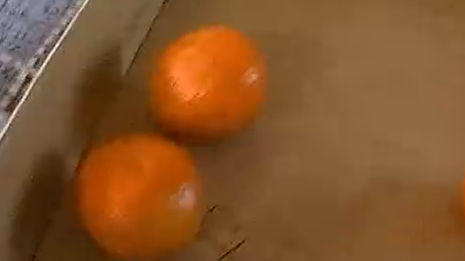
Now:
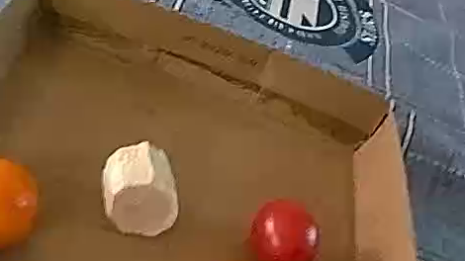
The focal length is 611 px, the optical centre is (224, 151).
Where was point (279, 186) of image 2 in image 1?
out of view
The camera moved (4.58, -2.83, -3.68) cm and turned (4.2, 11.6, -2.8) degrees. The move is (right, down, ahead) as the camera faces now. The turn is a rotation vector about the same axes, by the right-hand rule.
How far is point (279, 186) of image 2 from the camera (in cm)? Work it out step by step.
In image 1: out of view, so can't triangulate
Depth by eye ~ 30.2 cm
